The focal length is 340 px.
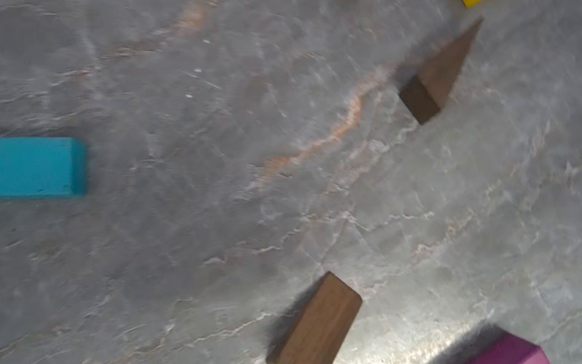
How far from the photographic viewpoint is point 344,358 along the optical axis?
20.2cm

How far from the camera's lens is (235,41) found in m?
0.226

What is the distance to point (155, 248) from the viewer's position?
0.207m

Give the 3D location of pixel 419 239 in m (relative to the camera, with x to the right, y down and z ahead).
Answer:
(0.086, 0.036, 0.214)

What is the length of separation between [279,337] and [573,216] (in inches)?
8.70

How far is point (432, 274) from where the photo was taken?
0.211 metres

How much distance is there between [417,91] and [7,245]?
25.0 cm

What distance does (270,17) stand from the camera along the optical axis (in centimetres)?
22.9

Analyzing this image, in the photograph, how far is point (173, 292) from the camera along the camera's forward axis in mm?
204

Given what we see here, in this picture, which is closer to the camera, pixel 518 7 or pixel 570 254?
pixel 570 254

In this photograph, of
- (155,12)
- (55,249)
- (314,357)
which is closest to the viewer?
(314,357)

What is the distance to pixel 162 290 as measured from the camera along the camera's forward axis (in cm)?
20.4

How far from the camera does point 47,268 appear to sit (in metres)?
0.204

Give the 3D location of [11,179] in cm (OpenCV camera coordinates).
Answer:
(-14.4, 0.0, 19.5)

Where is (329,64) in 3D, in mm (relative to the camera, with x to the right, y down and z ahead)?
(27, -71, 227)

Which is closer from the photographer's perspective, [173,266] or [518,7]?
[173,266]

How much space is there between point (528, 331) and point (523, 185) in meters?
0.095

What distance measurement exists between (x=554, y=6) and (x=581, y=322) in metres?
0.217

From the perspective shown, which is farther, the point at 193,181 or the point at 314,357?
the point at 193,181

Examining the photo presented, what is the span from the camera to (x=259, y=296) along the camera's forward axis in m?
0.205

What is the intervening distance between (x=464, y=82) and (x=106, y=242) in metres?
0.248

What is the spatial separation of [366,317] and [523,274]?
0.376ft

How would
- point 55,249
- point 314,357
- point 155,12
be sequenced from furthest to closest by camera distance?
point 155,12, point 55,249, point 314,357
